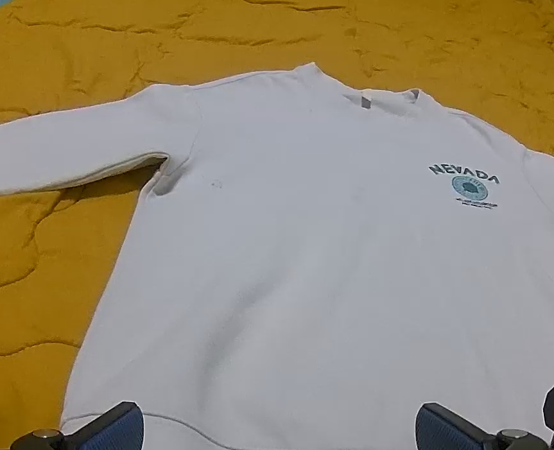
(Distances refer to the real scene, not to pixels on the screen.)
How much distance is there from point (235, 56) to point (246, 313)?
0.524 m

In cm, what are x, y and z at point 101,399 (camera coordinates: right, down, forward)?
(-11.0, 10.5, 27.2)

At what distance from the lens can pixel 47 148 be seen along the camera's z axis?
48.2 cm

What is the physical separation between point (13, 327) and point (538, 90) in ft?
3.676

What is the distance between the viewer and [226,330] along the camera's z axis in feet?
1.131

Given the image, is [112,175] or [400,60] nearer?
[112,175]

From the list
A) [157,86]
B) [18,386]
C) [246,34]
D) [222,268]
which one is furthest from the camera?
[246,34]

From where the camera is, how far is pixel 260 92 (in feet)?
2.139

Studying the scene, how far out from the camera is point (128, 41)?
2.484 ft

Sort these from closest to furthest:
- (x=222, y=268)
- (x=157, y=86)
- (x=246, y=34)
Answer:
(x=222, y=268), (x=157, y=86), (x=246, y=34)

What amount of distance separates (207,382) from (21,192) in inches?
10.84

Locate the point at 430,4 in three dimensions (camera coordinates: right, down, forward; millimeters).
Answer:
(464, -700, 1346)

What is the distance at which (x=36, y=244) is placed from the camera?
14.90 inches

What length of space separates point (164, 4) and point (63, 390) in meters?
0.904

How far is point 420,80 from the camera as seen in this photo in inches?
32.81

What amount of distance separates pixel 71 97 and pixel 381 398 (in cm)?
52.7

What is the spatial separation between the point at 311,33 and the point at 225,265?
0.676 meters

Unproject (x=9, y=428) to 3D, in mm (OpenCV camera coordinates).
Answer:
(-170, 121, 252)

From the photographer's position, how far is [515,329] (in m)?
0.425

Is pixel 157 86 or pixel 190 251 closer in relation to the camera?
pixel 190 251

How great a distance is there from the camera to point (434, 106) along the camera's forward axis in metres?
0.757

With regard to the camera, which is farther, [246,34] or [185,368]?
[246,34]

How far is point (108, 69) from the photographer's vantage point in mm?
662
